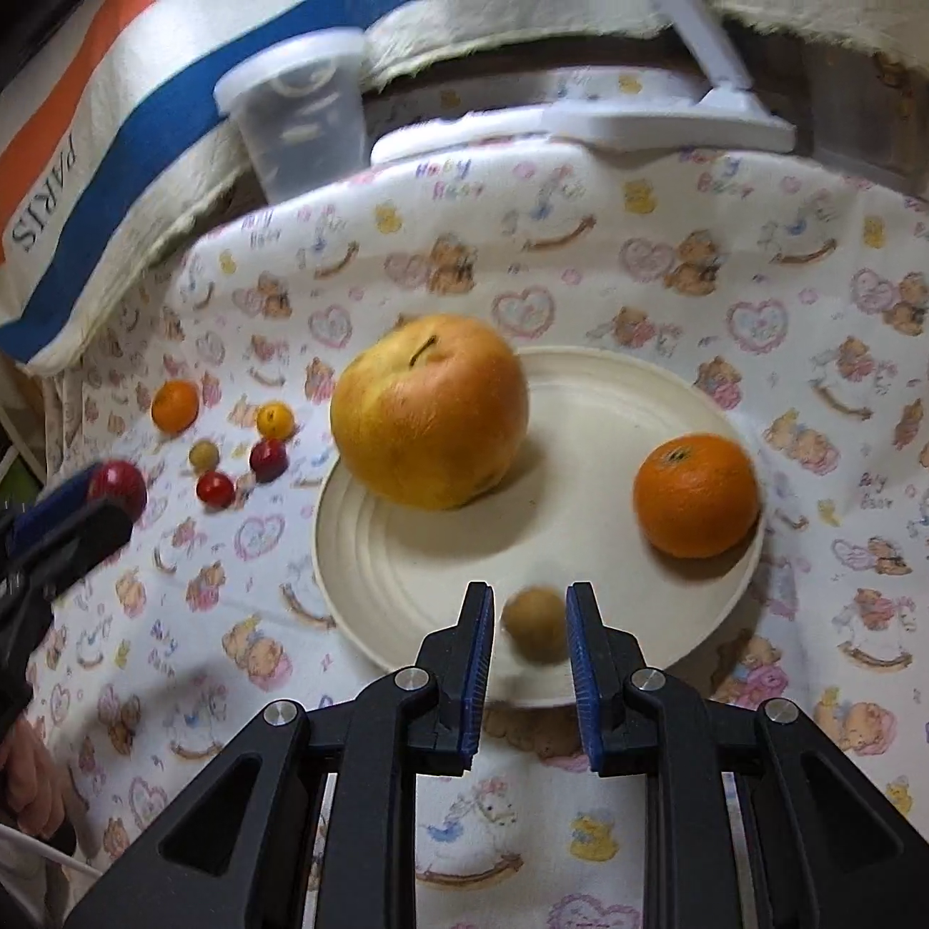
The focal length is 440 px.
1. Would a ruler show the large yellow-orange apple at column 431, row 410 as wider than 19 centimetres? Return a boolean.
False
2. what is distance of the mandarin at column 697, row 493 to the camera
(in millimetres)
Roughly 144 millimetres.
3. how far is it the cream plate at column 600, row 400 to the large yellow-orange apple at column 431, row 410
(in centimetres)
The distance is about 11.3 centimetres.
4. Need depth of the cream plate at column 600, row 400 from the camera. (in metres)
That's 0.231 metres.
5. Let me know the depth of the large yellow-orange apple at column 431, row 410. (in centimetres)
Maybe 14.6 centimetres.
